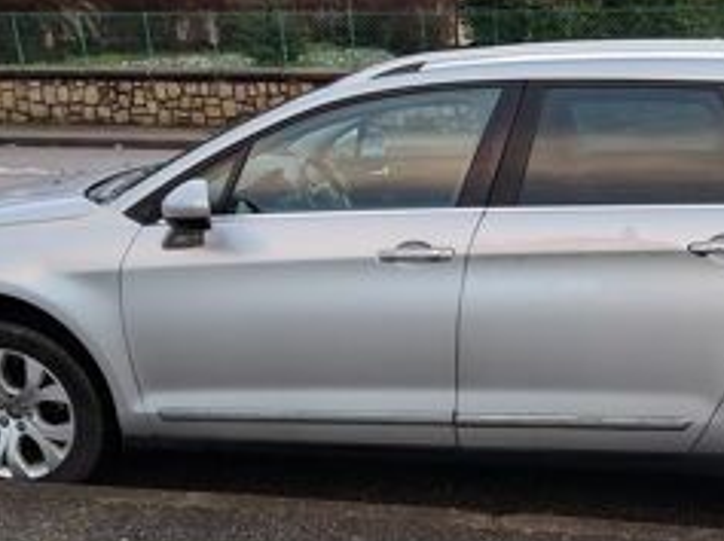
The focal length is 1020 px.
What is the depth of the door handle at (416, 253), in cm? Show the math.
Edge pixels: (378, 252), (455, 251)
Real size ≈ 22.8 cm
Size in the image = √((455 − 378)² + (252 − 251)²) = 77 px
Distance = focal length × real size ÷ size in the image = 1020 × 22.8 ÷ 77 = 302.0 cm
